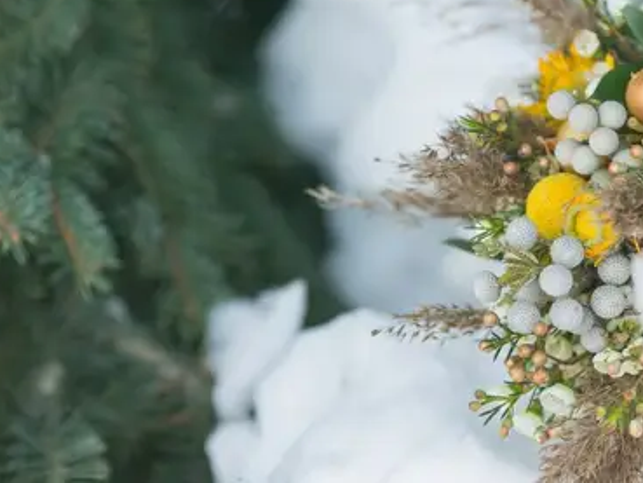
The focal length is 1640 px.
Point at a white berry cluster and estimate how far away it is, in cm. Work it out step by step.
Location: (560, 290)
Edges: (478, 276), (629, 302)
Span in pixels = √((629 − 478)² + (302 − 276)²) = 153 px
Actual span ≈ 6.2 cm
Depth = focal length × actual span ÷ span in pixels = 1640 × 6.2 ÷ 153 = 66.5 cm
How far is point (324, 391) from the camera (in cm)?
82.7
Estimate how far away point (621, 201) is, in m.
0.64
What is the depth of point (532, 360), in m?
0.67
